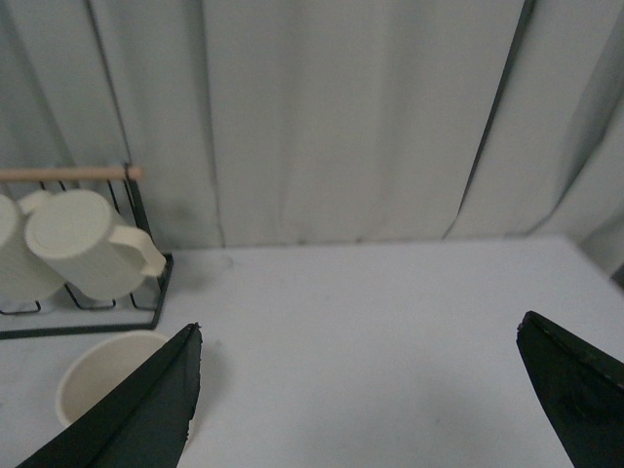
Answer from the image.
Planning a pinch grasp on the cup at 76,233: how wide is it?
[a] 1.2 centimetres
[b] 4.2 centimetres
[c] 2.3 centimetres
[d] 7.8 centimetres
d
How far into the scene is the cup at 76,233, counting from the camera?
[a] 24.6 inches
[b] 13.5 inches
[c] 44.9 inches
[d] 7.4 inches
b
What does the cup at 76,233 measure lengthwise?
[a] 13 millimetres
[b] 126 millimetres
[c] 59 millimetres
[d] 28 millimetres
b
